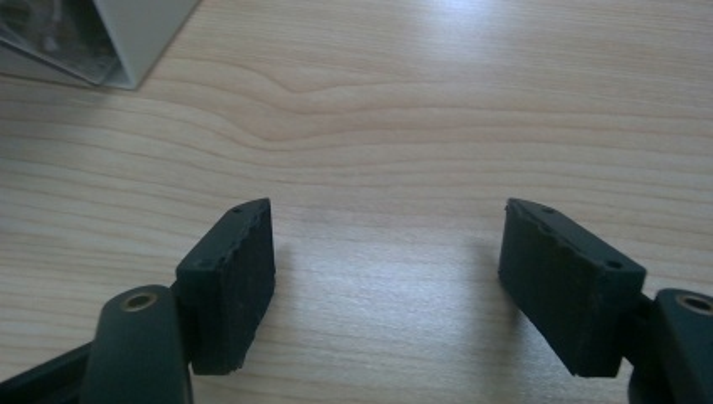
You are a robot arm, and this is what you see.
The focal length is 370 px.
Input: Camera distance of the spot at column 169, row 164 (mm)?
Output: 127
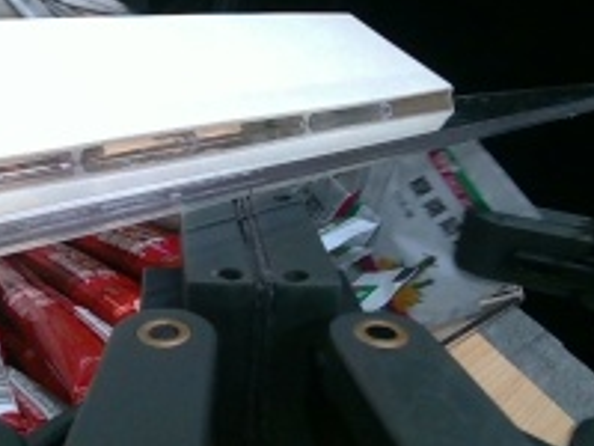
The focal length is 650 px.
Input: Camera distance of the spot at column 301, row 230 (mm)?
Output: 108
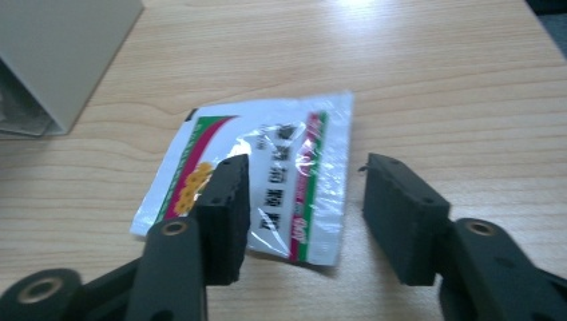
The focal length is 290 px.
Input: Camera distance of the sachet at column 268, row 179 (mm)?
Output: 113
